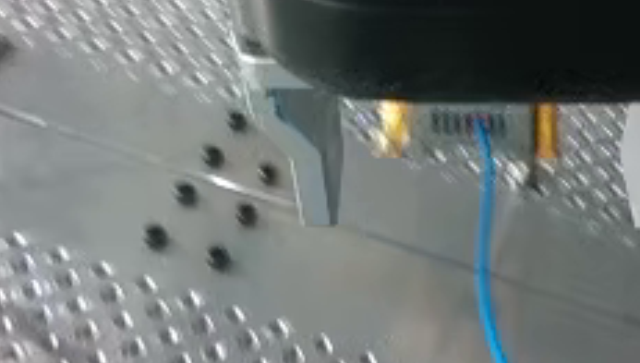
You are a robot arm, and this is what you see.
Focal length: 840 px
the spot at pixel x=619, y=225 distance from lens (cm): 43.9
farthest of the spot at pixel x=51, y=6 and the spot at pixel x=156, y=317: spot at pixel x=51, y=6
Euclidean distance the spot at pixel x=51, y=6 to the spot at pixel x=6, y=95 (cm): 8.4
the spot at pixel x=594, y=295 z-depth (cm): 40.1
